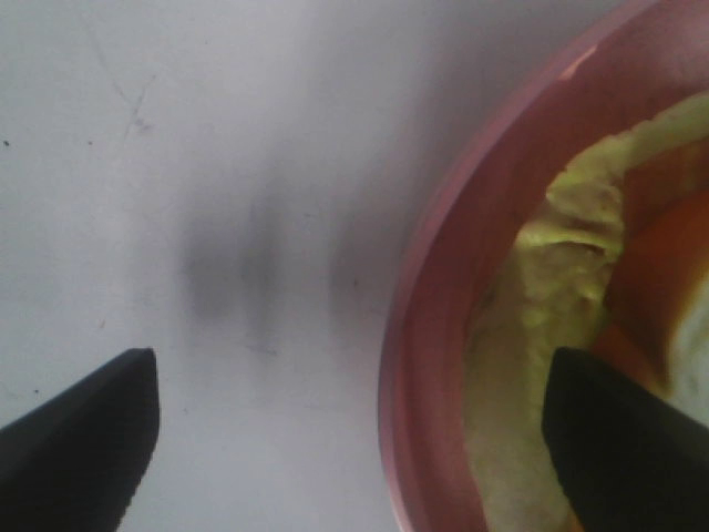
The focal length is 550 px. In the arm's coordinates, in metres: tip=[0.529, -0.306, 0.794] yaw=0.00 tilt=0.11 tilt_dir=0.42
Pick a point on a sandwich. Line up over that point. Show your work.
Sandwich: at (554, 276)
Spot straight below the gripper: (338, 310)
Error right in the image ≈ 0.052 m
Error up in the image ≈ 0.018 m
Image right, in the arm's axes = (cos(yaw), sin(yaw)) = (cos(0.00), sin(0.00)) = (1.000, 0.000)
Image up, in the arm's axes = (-sin(yaw), cos(yaw)) = (0.000, 1.000)
Move = error right · image right + error up · image up = 0.052 · (1.000, 0.000) + 0.018 · (0.000, 1.000) = (0.052, 0.018) m
New position = tip + move = (0.529, -0.306) + (0.052, 0.018) = (0.581, -0.288) m
Distance to move = √(0.052² + 0.018²) = 0.055 m
Lined up to begin with (within 0.02 m)? 0.055 ≥ 0.02, so no
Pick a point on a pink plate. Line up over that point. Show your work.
Pink plate: at (444, 288)
Spot straight below the gripper: (338, 310)
Error right in the image ≈ 0.027 m
Error up in the image ≈ 0.011 m
Image right, in the arm's axes = (cos(yaw), sin(yaw)) = (cos(0.00), sin(0.00)) = (1.000, 0.000)
Image up, in the arm's axes = (-sin(yaw), cos(yaw)) = (0.000, 1.000)
Move = error right · image right + error up · image up = 0.027 · (1.000, 0.000) + 0.011 · (0.000, 1.000) = (0.027, 0.011) m
New position = tip + move = (0.529, -0.306) + (0.027, 0.011) = (0.556, -0.295) m
Distance to move = √(0.027² + 0.011²) = 0.029 m
Lined up to begin with (within 0.02 m)? 0.029 ≥ 0.02, so no
